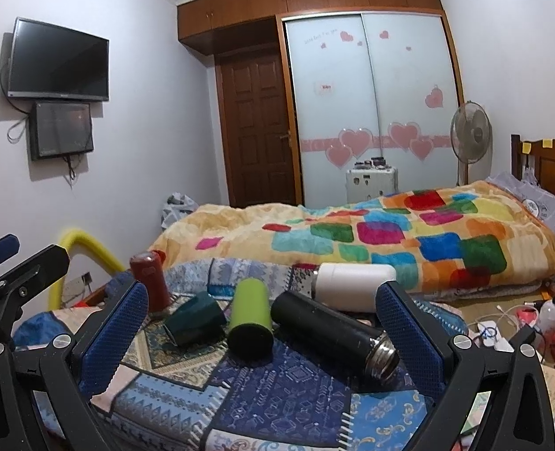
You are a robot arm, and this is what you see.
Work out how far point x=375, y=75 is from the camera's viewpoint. 192 cm.
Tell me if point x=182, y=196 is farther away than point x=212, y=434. Yes.
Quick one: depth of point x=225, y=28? 205 cm.
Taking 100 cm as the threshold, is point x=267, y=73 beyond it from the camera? Yes.
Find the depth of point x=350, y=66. 195 cm.
